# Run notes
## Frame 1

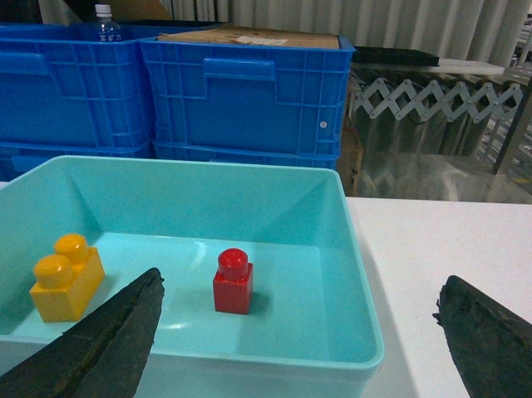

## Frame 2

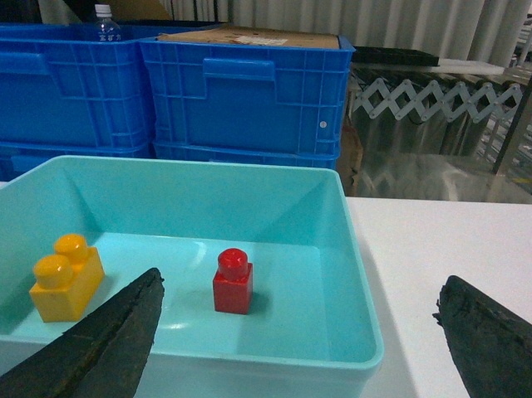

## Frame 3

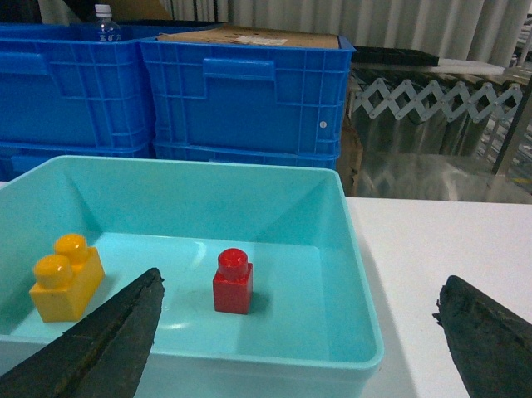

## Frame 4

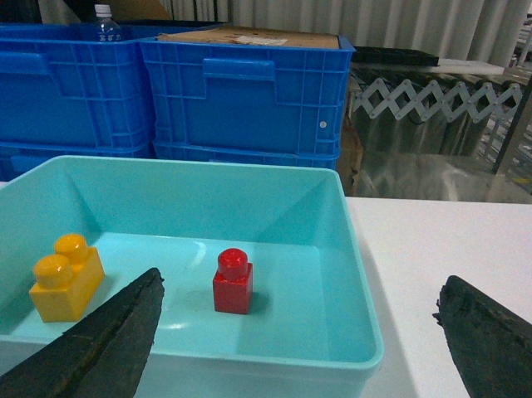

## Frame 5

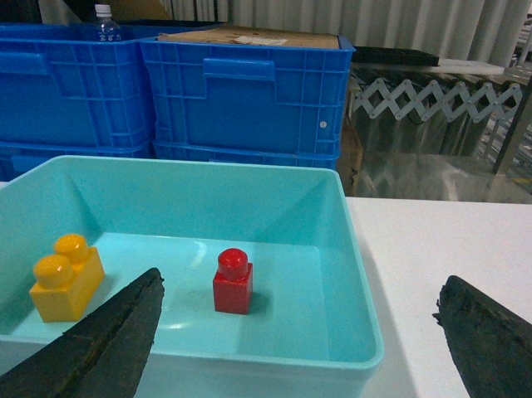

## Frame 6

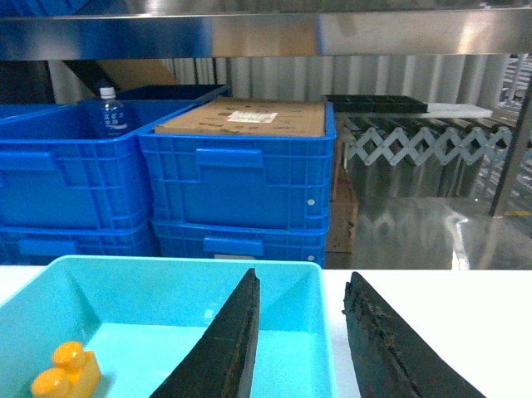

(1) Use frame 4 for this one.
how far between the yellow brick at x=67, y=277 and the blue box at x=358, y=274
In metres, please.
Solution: 0.234 metres
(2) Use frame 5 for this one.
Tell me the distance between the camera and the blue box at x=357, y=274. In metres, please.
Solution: 0.219 metres
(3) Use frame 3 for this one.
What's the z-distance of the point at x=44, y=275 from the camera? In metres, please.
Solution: 0.264 metres
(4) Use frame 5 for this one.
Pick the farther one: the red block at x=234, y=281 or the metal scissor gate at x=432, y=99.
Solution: The metal scissor gate
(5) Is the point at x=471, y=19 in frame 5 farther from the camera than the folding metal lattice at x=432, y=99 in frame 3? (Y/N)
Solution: Y
